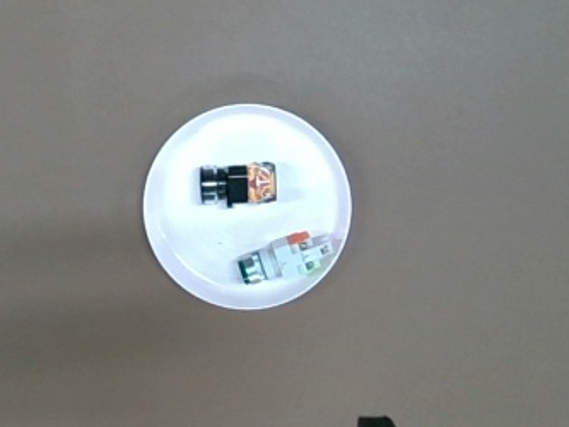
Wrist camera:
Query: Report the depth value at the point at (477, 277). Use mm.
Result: 627 mm
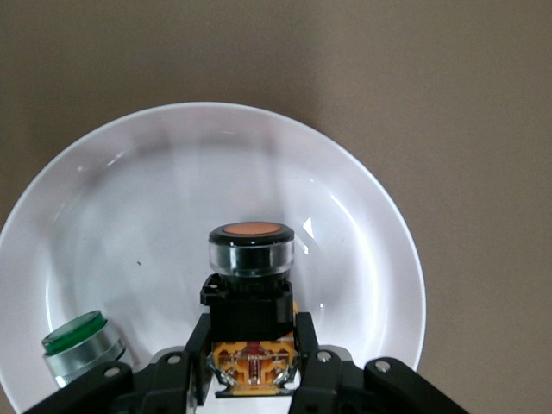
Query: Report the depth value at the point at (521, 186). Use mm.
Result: 157 mm
